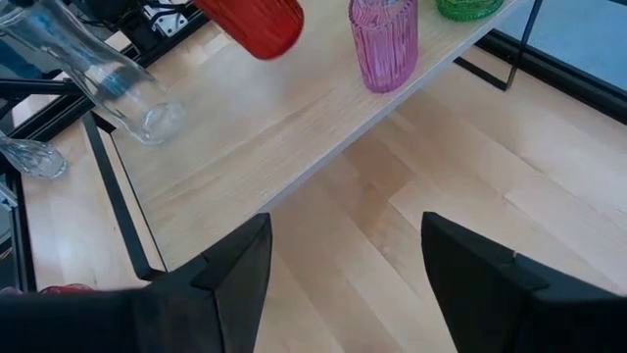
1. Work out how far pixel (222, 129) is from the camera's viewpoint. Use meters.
0.304m
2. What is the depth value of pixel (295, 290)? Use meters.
0.364m
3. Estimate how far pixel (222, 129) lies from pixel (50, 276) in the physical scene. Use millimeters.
412mm
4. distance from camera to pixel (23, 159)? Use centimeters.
52.6cm
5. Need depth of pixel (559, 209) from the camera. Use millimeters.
321mm
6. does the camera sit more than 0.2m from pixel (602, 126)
Yes
